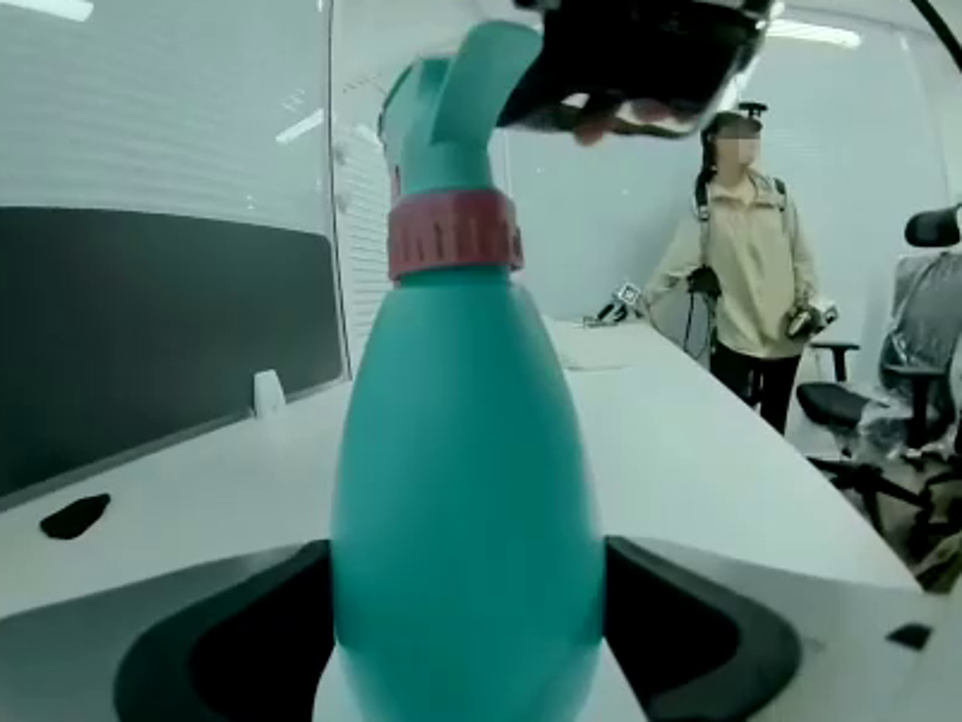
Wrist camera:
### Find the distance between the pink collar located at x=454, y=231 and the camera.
About 2.6 in.

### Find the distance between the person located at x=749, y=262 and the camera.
About 42.0 in.

